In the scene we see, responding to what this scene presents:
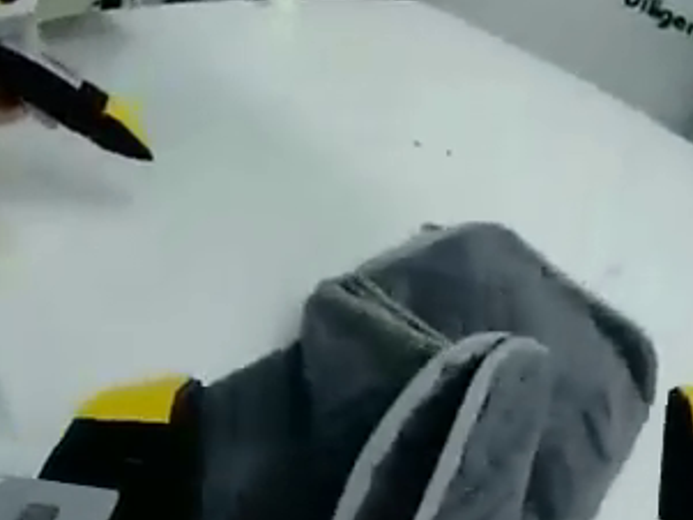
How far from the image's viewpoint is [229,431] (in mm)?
206

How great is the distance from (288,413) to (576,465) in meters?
0.140

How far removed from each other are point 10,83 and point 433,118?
43.5 centimetres

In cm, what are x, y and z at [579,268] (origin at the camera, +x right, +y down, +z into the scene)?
(19.3, 1.2, 37.6)

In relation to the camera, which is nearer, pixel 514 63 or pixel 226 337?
pixel 226 337

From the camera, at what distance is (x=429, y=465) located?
0.157 metres

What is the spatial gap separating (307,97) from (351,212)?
19.3 centimetres

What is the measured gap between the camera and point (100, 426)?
0.290 ft

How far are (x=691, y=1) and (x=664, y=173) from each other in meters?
2.014

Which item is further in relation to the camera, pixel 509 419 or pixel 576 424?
pixel 576 424

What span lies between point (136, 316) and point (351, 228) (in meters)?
0.167

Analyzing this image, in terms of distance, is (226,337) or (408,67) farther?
(408,67)

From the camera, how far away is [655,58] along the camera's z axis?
6.460 ft

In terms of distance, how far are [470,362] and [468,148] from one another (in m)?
0.371

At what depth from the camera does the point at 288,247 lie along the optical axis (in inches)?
12.85

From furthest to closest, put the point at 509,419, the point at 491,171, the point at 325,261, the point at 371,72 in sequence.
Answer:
the point at 371,72, the point at 491,171, the point at 325,261, the point at 509,419

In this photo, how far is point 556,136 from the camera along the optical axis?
0.584 meters

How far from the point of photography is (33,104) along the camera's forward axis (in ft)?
0.847

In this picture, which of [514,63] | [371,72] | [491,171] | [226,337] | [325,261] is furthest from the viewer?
[514,63]

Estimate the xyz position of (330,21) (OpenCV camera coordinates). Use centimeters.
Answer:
(-3.5, -38.5, 72.7)

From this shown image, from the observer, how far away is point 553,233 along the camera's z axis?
0.407m

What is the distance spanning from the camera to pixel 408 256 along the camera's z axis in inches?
11.59

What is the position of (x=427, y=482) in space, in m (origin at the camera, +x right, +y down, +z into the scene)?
(0.024, 0.077, 0.153)
